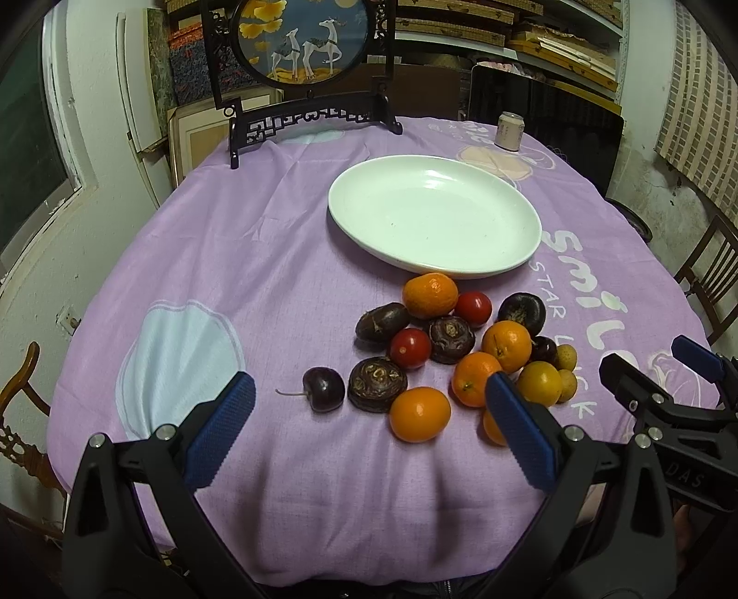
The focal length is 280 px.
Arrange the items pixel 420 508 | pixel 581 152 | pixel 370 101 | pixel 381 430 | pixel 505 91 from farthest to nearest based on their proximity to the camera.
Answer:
pixel 505 91, pixel 581 152, pixel 370 101, pixel 381 430, pixel 420 508

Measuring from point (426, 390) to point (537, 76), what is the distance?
168.2 centimetres

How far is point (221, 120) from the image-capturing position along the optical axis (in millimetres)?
1044

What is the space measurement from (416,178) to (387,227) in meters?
0.13

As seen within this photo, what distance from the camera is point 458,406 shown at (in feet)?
0.61

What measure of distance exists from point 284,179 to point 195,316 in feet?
0.86

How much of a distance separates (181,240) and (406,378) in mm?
330

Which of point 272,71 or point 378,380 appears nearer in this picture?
point 378,380

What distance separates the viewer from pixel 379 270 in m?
0.28

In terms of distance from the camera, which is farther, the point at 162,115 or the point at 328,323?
the point at 162,115

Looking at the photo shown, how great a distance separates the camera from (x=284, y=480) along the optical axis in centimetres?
14.5

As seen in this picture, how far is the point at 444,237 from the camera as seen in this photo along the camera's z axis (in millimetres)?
307

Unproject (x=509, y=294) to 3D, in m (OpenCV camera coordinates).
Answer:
(0.142, 0.002, 0.260)

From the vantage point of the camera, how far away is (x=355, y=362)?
21.1cm

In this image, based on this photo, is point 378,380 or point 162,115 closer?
point 378,380

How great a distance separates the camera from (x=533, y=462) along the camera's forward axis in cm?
6.2

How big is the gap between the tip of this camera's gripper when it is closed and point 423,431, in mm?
63

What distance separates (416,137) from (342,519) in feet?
2.17

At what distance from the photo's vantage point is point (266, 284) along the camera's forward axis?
9.82 inches

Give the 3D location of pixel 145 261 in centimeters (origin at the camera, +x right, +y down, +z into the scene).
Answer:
(-29.5, -4.2, 28.8)

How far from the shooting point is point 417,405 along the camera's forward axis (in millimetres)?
159

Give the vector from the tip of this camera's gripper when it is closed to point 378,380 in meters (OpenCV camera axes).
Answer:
(0.007, 0.024, 0.051)

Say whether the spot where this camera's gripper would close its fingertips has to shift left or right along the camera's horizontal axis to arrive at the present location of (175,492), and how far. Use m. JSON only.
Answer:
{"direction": "left", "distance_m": 0.044}

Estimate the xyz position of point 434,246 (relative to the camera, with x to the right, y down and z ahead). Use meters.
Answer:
(0.071, -0.050, 0.296)

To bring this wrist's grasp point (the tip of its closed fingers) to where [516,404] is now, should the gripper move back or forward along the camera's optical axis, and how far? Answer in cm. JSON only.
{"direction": "back", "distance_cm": 5.0}

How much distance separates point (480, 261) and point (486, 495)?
8.76 inches

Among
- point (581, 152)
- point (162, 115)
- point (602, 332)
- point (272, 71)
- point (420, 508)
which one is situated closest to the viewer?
point (420, 508)
